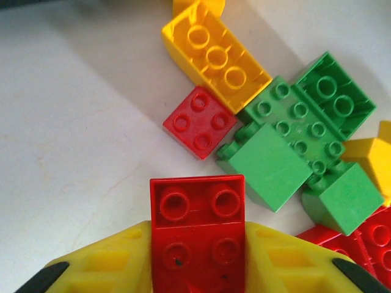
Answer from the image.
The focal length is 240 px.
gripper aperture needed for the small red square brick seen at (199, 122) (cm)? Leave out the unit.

3

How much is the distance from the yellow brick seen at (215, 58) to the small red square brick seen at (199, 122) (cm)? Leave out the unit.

4

